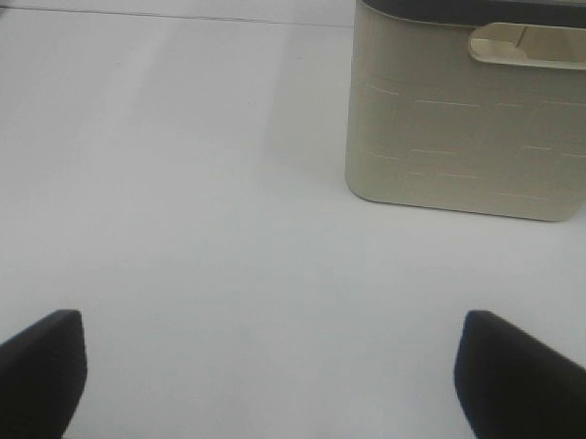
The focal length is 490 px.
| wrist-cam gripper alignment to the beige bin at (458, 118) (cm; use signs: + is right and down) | +14.6, -1.0 |
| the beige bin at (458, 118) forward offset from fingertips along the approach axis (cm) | 26.9 |
